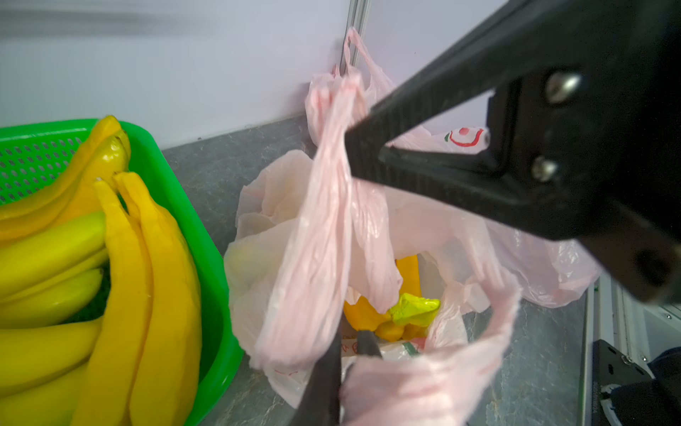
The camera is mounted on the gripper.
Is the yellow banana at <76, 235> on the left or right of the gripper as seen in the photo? Left.
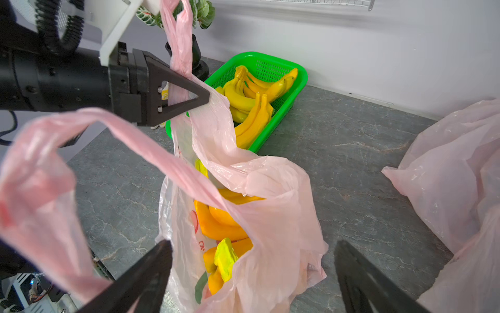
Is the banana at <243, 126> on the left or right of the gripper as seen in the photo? Left.
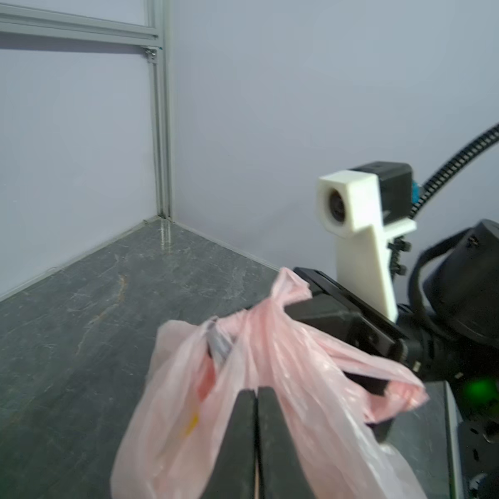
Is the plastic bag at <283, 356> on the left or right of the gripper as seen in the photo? Right.
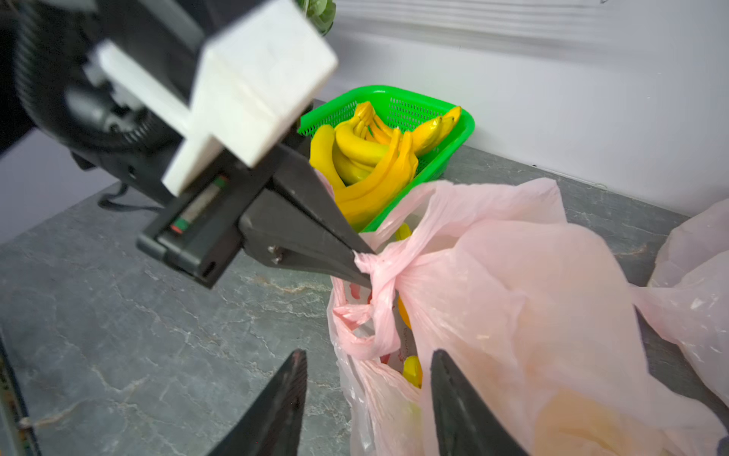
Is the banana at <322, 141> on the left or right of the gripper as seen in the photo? Left.
